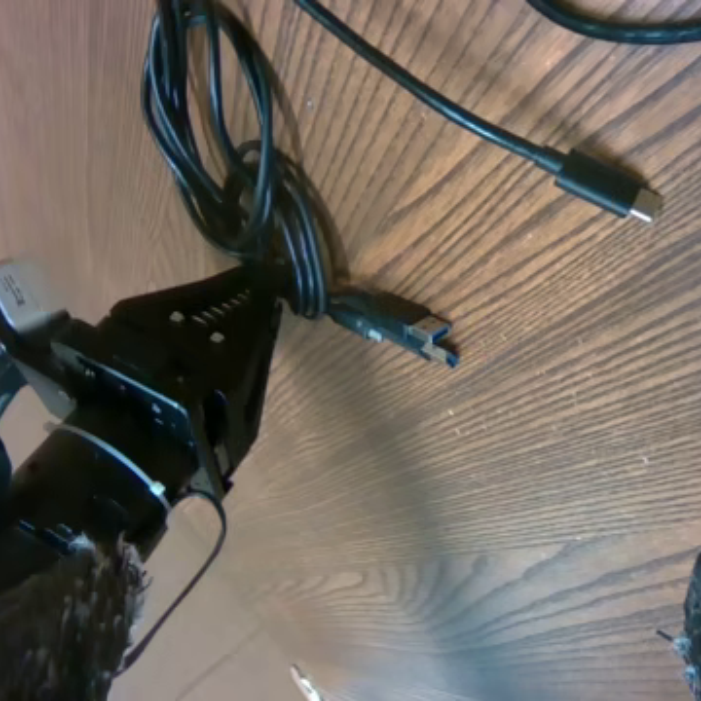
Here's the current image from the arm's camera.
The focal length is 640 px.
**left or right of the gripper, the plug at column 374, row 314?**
Left

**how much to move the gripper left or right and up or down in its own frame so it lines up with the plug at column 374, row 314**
Left 2.2 cm, down 3.6 cm

